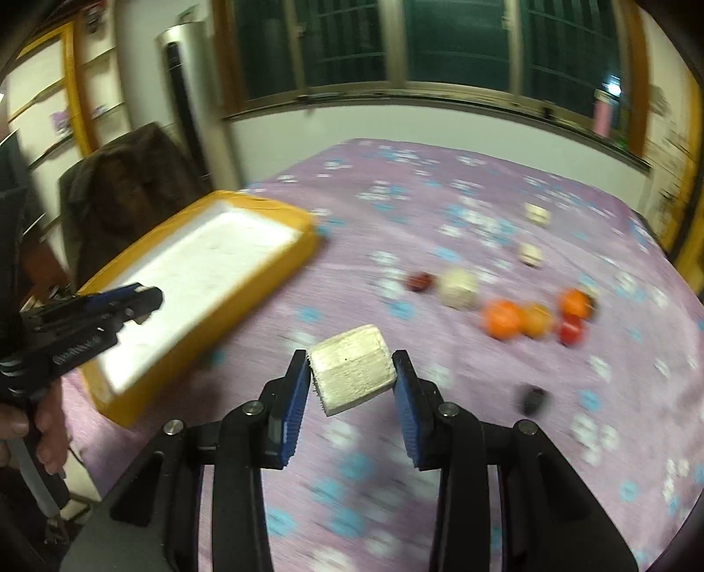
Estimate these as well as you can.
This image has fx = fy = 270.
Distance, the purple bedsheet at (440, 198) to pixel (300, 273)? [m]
0.241 m
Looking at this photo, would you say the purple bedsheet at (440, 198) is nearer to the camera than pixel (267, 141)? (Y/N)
Y
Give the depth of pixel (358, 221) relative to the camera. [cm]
35.3 cm
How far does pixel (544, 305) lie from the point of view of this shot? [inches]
8.5 in
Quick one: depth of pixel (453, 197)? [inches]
14.3 in
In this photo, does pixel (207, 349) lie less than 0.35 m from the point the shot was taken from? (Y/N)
Y
